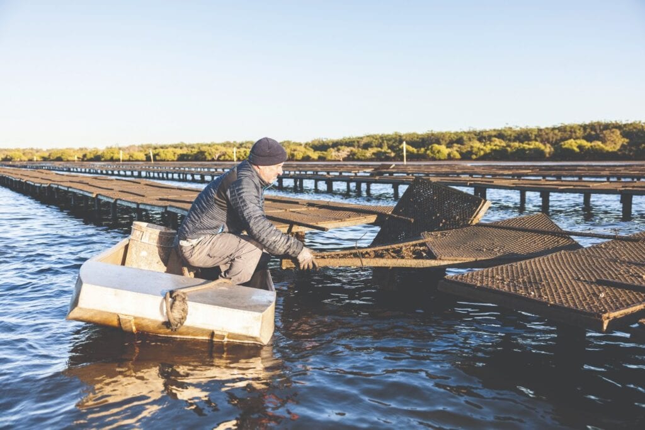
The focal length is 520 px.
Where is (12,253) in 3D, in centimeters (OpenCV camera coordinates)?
(-615, 76, 1041)

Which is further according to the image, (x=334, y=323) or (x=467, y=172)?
(x=467, y=172)

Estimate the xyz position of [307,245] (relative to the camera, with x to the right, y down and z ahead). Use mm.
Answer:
(-319, 666, 11305)

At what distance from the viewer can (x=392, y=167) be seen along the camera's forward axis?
107 ft

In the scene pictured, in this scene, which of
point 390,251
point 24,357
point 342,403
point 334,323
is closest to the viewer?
point 342,403

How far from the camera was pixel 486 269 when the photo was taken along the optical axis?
17.4 ft

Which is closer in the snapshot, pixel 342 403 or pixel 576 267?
pixel 342 403

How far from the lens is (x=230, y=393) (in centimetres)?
396

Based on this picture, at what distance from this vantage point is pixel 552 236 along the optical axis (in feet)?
23.7

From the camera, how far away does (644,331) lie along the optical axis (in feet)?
11.9

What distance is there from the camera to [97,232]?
13.8 m

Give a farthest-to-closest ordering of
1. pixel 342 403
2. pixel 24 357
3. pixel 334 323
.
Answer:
pixel 334 323, pixel 24 357, pixel 342 403

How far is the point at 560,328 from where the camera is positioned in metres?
4.67

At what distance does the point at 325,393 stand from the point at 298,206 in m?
7.70

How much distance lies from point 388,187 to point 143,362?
28.9 metres

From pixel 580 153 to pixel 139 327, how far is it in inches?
1693

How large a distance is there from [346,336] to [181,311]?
5.81 ft

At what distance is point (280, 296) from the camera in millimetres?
6895

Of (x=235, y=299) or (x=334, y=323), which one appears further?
(x=334, y=323)

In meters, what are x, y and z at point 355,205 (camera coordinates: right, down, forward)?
(0.69, -0.20, 10.86)

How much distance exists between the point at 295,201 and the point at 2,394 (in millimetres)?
8720

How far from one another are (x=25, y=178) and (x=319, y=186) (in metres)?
17.5

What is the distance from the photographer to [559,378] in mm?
4285
